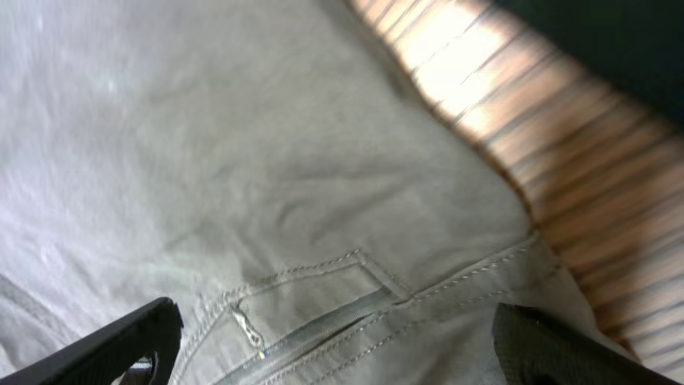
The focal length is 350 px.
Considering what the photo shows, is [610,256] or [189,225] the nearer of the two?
[610,256]

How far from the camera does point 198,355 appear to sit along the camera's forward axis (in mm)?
149

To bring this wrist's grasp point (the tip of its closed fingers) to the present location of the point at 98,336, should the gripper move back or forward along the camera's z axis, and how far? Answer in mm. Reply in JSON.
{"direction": "back", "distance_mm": 26}

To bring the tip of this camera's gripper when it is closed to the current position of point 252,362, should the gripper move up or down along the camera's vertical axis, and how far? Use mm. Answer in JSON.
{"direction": "down", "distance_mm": 32}

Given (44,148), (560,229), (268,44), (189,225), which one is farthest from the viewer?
(44,148)

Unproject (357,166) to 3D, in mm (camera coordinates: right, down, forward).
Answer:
(6, -7, 105)

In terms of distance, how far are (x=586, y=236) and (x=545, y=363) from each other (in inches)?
1.26

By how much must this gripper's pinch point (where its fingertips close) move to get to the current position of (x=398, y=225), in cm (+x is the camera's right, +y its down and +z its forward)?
(1.8, -2.5, 0.9)

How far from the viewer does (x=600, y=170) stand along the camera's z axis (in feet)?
0.263

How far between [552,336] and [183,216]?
0.128 m

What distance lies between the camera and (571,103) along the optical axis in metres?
0.080

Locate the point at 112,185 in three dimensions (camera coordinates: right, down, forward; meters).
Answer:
(-0.102, -0.002, 0.156)

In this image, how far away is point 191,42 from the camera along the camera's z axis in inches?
4.78

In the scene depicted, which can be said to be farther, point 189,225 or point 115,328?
point 189,225

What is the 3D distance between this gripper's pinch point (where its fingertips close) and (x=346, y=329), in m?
0.024

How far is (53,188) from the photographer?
17.7cm

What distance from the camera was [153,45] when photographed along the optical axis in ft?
0.423

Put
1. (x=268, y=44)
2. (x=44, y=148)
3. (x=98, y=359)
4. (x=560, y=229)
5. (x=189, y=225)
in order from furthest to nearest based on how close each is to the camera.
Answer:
(x=44, y=148) → (x=189, y=225) → (x=268, y=44) → (x=560, y=229) → (x=98, y=359)

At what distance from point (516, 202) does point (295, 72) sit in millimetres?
74

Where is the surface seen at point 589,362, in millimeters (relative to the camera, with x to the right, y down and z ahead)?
(45, 31, 62)

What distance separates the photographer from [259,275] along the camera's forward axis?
127mm

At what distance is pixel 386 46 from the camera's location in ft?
0.310

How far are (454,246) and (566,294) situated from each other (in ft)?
0.096

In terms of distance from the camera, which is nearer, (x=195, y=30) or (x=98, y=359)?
(x=98, y=359)

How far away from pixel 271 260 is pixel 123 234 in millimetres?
83

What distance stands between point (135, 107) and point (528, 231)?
0.148 metres

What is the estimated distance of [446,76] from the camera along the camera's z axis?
90mm
